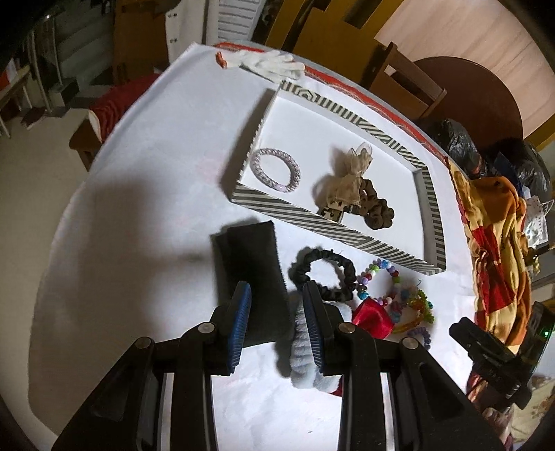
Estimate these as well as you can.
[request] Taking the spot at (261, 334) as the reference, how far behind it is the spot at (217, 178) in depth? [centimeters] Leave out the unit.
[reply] 6.3
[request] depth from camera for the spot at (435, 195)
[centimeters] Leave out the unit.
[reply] 31.7
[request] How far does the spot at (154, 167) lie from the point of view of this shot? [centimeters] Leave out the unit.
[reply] 19.6
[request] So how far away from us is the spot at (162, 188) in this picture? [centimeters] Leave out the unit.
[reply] 19.3
